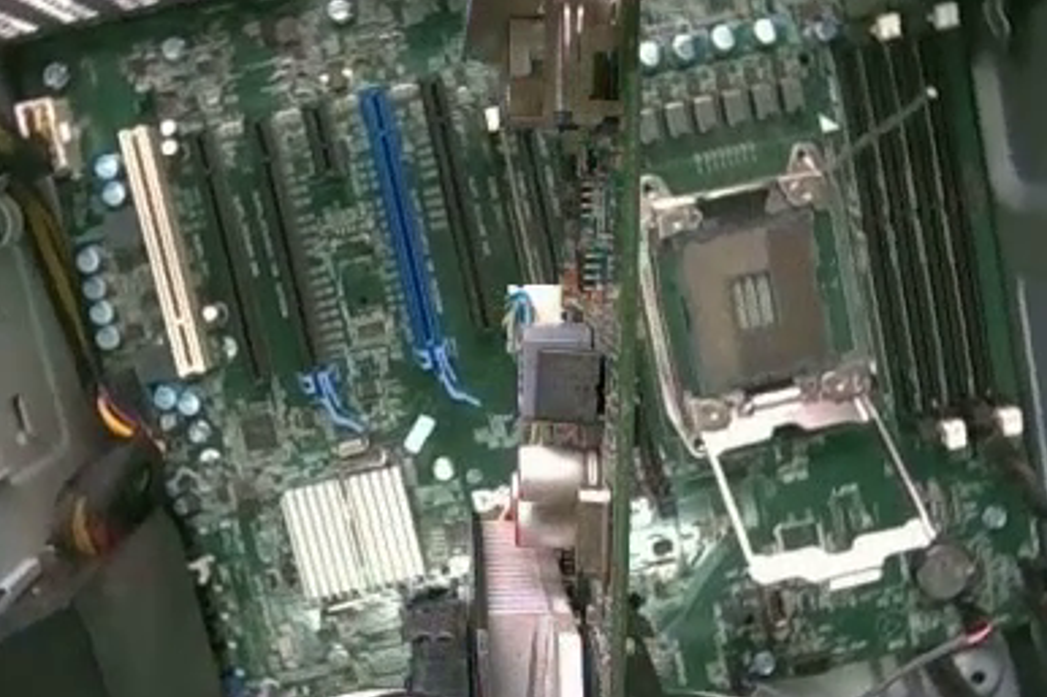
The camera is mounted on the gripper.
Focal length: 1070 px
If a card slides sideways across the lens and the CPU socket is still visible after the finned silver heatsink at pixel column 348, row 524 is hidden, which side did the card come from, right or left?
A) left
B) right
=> A)
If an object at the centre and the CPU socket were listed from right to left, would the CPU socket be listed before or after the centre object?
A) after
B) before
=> B)
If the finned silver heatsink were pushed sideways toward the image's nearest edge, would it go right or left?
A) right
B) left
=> B)
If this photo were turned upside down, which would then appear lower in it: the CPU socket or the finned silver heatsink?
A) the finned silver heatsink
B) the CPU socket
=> B)
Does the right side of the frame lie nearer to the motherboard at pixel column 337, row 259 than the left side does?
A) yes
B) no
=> B)
